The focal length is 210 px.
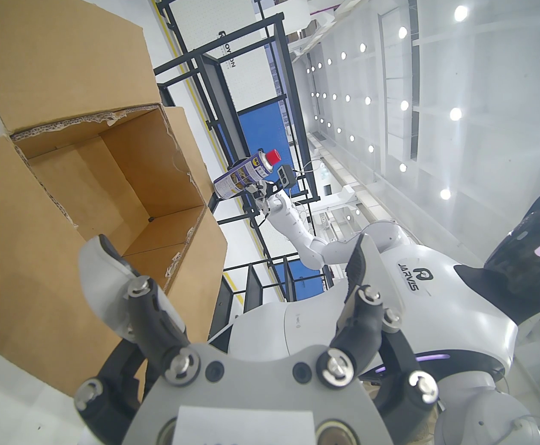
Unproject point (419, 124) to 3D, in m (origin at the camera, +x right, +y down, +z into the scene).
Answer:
(3.219, -2.104, 4.439)

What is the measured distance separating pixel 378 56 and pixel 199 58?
212.78 inches

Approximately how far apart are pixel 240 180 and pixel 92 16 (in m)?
0.396

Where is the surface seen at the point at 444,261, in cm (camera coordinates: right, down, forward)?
(37.9, 8.3, 44.3)

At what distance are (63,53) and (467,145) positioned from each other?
5379 millimetres

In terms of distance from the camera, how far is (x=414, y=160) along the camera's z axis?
4.818 metres

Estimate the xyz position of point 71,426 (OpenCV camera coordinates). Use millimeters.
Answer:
(-284, 293, 233)

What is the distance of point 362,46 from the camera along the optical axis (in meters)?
4.698

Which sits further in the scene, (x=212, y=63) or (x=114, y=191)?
(x=212, y=63)

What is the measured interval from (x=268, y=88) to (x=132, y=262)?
2.924m

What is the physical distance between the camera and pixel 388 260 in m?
0.479

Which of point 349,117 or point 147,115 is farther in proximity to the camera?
point 349,117

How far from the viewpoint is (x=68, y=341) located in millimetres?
125

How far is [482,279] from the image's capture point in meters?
0.397

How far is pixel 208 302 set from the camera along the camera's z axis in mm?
370

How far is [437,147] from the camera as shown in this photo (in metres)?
4.223

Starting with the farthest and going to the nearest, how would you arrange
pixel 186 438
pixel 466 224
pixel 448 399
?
pixel 466 224 → pixel 448 399 → pixel 186 438

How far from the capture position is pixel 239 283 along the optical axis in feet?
8.619

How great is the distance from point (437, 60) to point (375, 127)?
1817 millimetres

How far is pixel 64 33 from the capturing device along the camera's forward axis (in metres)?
0.174

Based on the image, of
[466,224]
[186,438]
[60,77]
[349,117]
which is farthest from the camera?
[349,117]

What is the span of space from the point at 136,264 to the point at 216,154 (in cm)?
307.5

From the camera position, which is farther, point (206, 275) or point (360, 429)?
point (206, 275)
